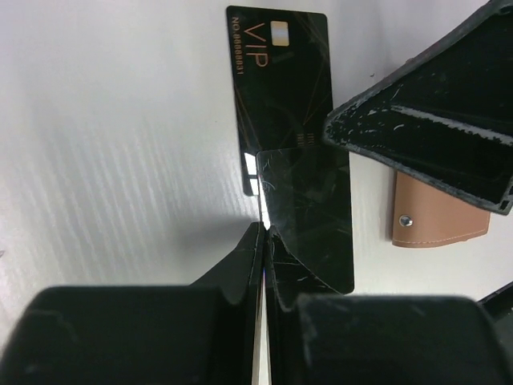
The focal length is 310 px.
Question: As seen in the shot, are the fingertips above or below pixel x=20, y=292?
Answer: above

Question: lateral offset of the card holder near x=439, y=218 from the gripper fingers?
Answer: right by 101mm

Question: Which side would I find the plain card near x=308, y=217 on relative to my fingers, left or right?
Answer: right

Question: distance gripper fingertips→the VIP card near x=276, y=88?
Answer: approximately 69mm

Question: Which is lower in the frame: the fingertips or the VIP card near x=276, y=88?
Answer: the fingertips

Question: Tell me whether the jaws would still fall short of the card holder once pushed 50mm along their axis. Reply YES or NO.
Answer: NO

